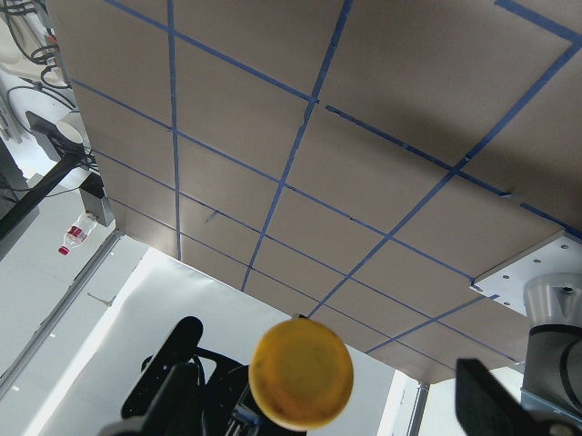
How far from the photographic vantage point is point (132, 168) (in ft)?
3.451

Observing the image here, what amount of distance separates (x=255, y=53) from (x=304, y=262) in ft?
1.958

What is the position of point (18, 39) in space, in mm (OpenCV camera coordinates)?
(-569, -371, 870)

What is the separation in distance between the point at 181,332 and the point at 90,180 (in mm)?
1158

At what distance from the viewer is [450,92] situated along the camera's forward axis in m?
0.537

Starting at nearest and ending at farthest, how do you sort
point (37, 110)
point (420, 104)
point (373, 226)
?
1. point (420, 104)
2. point (373, 226)
3. point (37, 110)

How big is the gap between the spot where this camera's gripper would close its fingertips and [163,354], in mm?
202

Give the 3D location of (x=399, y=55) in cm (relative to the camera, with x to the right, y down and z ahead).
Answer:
(13.3, -20.2, 52.6)

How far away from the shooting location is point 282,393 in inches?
5.68

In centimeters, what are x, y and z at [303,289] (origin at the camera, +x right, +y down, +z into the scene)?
(3.0, 20.7, 123.0)

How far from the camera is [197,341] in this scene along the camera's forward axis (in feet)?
1.105

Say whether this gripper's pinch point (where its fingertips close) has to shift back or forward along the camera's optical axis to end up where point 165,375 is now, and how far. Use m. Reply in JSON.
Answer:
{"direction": "forward", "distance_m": 0.156}

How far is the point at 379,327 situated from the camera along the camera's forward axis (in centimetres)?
123.0

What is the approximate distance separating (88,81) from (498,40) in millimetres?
731

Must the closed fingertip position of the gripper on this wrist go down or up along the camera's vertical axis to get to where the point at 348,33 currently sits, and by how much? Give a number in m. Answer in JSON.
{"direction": "up", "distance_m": 0.289}

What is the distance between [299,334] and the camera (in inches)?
6.11

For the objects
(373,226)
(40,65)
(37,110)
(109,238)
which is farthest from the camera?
(109,238)

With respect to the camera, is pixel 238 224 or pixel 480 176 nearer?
pixel 480 176

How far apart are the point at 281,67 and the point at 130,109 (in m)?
0.392

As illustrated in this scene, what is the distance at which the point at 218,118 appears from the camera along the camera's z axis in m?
0.764

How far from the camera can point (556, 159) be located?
1.812 ft

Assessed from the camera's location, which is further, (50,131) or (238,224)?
(50,131)

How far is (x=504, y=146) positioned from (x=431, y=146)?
96 millimetres

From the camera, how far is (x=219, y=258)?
1.298 metres

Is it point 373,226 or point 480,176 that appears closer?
point 480,176

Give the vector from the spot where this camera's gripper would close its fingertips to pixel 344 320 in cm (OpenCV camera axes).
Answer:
(14.5, 25.6, 113.6)

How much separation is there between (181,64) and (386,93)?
1.112ft
